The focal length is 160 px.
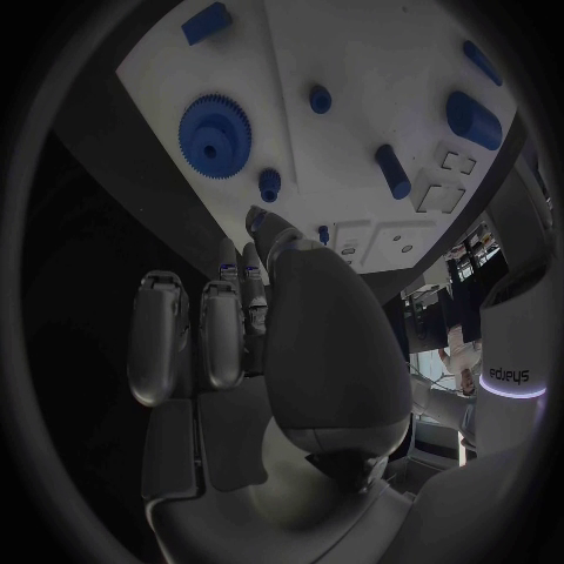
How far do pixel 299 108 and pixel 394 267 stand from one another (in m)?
0.334

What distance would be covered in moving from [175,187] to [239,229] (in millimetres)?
94

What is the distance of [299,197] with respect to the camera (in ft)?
0.554

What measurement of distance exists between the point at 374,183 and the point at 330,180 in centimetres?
4.6

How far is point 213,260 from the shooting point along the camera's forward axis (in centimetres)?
28.2

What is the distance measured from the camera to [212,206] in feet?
0.561

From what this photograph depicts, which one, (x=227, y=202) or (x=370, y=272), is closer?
(x=227, y=202)

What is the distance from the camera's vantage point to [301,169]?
0.125m

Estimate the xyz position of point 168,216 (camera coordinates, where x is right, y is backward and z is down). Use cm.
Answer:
(-14.7, -18.0, -7.0)

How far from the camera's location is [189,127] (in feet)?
0.282

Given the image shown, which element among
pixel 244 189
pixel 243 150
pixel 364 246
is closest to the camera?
pixel 243 150

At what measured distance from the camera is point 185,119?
0.080m

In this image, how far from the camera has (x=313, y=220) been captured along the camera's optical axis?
0.199 m

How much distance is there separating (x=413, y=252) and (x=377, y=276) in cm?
12.1

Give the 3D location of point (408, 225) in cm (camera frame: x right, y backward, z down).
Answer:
(19.5, -18.3, -6.6)

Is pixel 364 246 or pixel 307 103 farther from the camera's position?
pixel 364 246

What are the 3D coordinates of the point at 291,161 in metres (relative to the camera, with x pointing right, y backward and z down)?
(0.014, -0.133, -0.089)

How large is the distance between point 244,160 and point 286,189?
55mm

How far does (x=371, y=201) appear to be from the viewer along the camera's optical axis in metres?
0.164

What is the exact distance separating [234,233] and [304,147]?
140 mm

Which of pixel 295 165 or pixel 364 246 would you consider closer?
pixel 295 165

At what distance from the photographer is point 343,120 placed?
0.086 m

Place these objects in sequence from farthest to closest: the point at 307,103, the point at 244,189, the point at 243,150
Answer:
the point at 244,189, the point at 243,150, the point at 307,103
